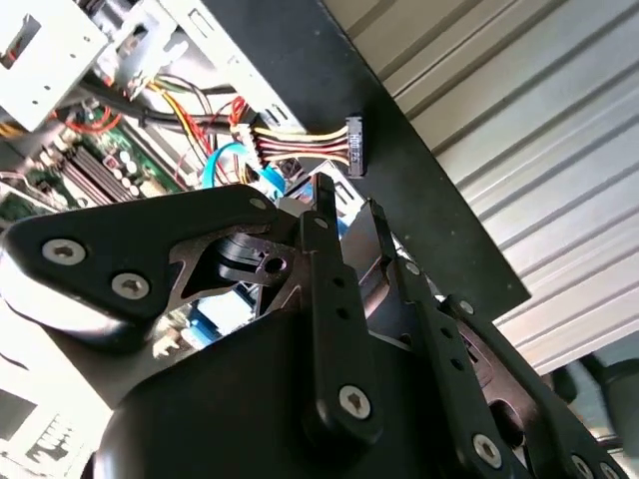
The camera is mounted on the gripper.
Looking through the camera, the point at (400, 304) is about 0.108 m away.
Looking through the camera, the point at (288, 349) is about 0.077 m away.
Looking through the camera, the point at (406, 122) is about 0.163 m away.
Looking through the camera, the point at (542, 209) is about 0.363 m away.
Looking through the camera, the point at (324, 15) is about 0.146 m away.
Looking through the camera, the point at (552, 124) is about 0.329 m away.
